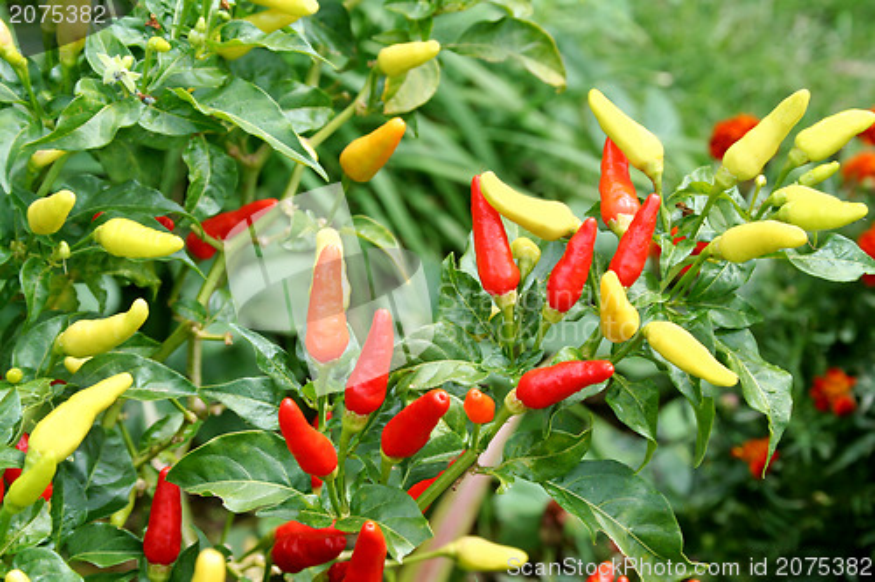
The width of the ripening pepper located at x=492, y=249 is 1.1 cm.
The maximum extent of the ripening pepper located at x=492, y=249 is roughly 4.0 cm.
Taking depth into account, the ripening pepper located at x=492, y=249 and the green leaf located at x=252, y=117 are 9.1 cm apart.
